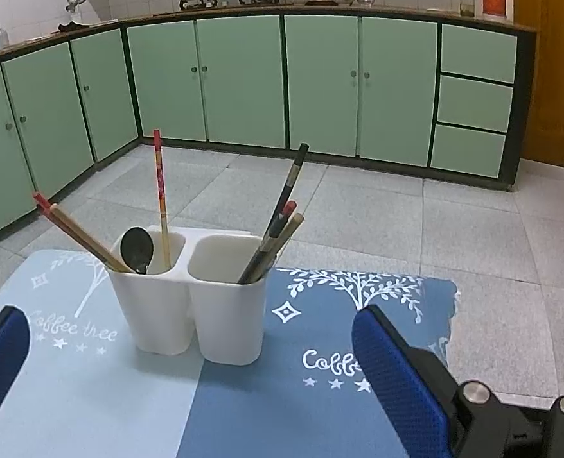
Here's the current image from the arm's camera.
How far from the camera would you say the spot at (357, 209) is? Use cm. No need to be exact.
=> about 164 cm
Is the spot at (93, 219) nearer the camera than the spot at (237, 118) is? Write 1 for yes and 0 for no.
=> 1
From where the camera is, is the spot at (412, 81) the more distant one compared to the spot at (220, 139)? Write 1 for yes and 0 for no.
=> 0
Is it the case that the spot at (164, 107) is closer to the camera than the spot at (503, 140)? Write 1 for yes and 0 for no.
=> 0
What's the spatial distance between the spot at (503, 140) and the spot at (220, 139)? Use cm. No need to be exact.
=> about 151 cm
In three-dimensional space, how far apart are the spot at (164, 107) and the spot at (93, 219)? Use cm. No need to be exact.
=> about 87 cm
